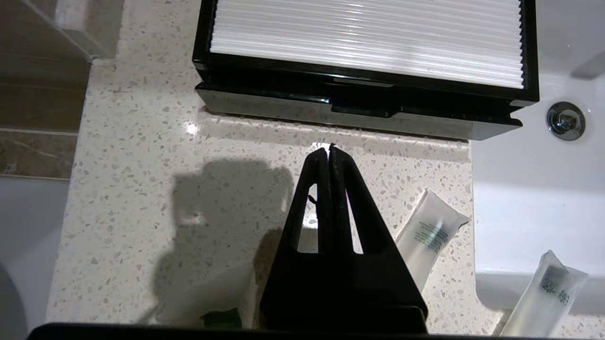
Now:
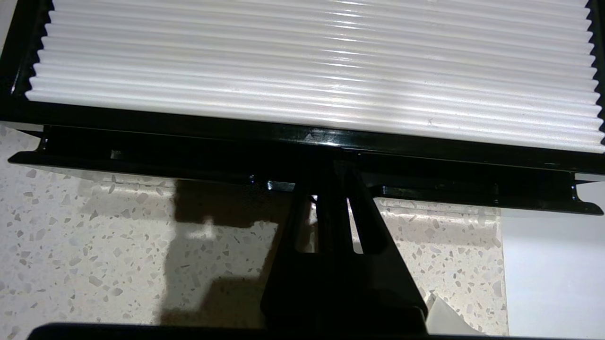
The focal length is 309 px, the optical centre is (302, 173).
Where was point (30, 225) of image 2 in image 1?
[167, 142]
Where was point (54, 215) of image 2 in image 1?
[181, 136]
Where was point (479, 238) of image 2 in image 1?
[457, 157]
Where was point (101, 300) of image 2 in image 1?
[216, 189]
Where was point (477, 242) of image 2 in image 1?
[455, 160]
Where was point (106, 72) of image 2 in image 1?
[253, 38]
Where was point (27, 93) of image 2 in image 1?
[210, 49]
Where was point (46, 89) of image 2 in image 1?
[219, 46]
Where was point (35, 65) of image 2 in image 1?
[212, 33]
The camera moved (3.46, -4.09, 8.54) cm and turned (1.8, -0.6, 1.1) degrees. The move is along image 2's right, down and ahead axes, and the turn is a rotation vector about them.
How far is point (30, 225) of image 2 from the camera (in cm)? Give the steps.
Same point in image 1: (167, 142)
Lens distortion: small
Corrected for the turn = (167, 142) rotated by (-1.8, 0.6, -1.1) degrees = (171, 154)
Shift in x = 171 − 30 = 141 px
Pixels from centre = 171 − 302 = -131 px
Depth = (focal length × move right − pixels from centre × move ahead) / shift = (309 × 3.46 − (-131) × 8.54) / 141 = (1069.14 − (-1118.74)) / 141 = 2187.88 / 141 = 15.5 cm
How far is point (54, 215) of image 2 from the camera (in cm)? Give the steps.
Same point in image 1: (181, 136)
Lens distortion: small
Corrected for the turn = (181, 136) rotated by (-1.8, 0.6, -1.1) degrees = (184, 148)
Shift in x = 184 − 54 = 130 px
Pixels from centre = 184 − 302 = -118 px
Depth = (focal length × move right − pixels from centre × move ahead) / shift = (309 × 3.46 − (-118) × 8.54) / 130 = (1069.14 − (-1007.72)) / 130 = 2076.86 / 130 = 16.0 cm
